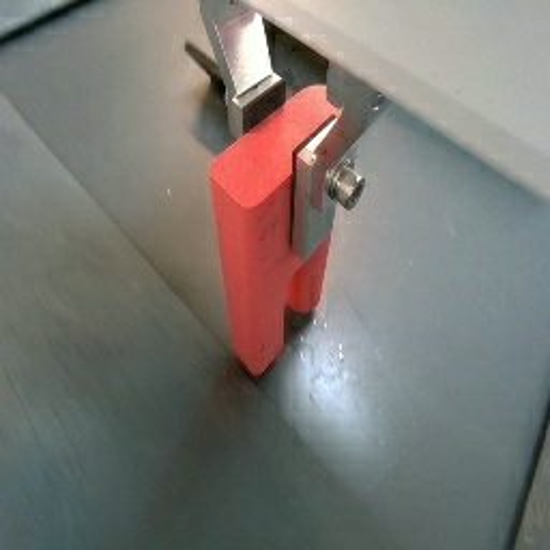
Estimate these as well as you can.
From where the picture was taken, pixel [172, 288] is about 223 mm away.
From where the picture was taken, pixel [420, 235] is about 252 mm away.
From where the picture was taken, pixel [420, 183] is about 275 mm away.
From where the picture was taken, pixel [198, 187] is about 261 mm away.
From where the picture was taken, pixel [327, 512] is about 152 mm away.
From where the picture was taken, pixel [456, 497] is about 178 mm away.
